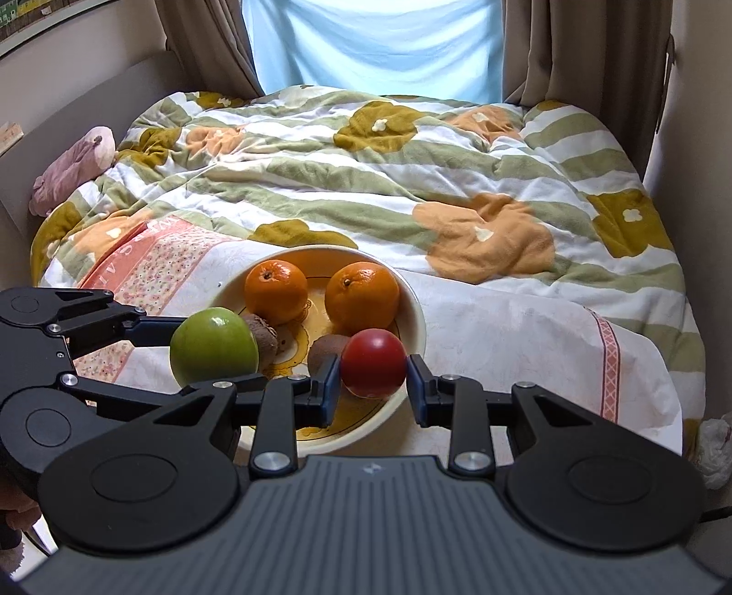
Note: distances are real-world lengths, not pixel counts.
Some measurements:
Question: Determine the distance from the spot at pixel [278, 400] to the spot at pixel [253, 316]. Roughly is fine. Use a full sentence.
Answer: Measured in 3D, the distance from the spot at pixel [278, 400] to the spot at pixel [253, 316] is 19 cm.

Question: Which is more close to camera, the spot at pixel [437, 156] or the spot at pixel [378, 306]? Use a full sentence.
Answer: Of the spot at pixel [437, 156] and the spot at pixel [378, 306], nearest the camera position is the spot at pixel [378, 306].

Question: Is the spot at pixel [349, 52] more than 310 cm from where the picture was taken?
Answer: No.

Question: How far back from the lens is the spot at pixel [278, 400]? Roughly is fine. Use a full sentence.
Answer: Along the camera's viewing axis, the spot at pixel [278, 400] is 9 cm out.

Question: What's the as-the-crow-flies distance from the spot at pixel [242, 402] to the spot at pixel [349, 52]? Roughly is fine. Use a full sentence.
Answer: The vector from the spot at pixel [242, 402] to the spot at pixel [349, 52] has a length of 156 cm.

Question: At what distance from the camera does the spot at pixel [242, 402] appear? Roughly is fine. Use a full sentence.
Answer: The range from the camera to the spot at pixel [242, 402] is 9 cm.

Question: how far away is the spot at pixel [253, 316] from the camera in this shot
Roughly is fine. Use a full sentence.
Answer: The spot at pixel [253, 316] is at a depth of 27 cm.

Question: Find the distance between the spot at pixel [371, 77] and the camera. Roughly is fine. Use a full sentence.
Answer: Relative to the camera, the spot at pixel [371, 77] sits at a depth of 130 cm.

